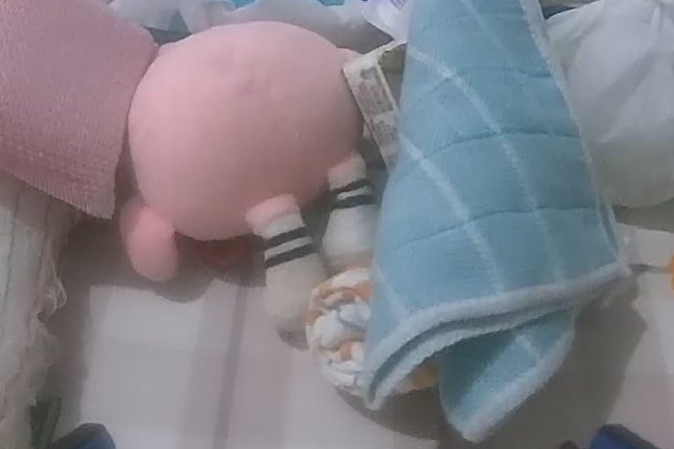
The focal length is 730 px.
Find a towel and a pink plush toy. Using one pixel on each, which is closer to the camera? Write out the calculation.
Towel: at (495, 230), depth ≈ 21.2 cm
Pink plush toy: at (243, 123), depth ≈ 26.5 cm
Compare the depths: 21.2 < 26.5
Closer to the camera: towel
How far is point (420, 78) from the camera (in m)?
0.25
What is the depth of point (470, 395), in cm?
20.6
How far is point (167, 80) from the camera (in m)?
0.27
